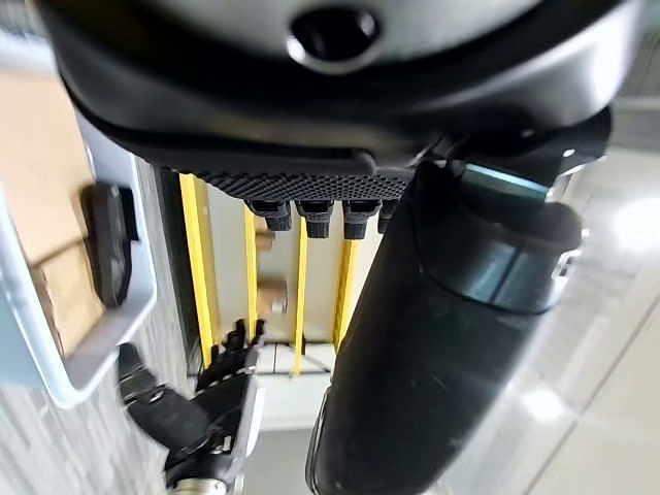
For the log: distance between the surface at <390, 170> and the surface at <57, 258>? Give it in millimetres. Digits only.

733

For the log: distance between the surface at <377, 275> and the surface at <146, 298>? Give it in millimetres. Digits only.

887

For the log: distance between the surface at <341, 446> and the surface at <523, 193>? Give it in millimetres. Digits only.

84

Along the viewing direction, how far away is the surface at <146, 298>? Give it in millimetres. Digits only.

800

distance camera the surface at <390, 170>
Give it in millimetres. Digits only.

69

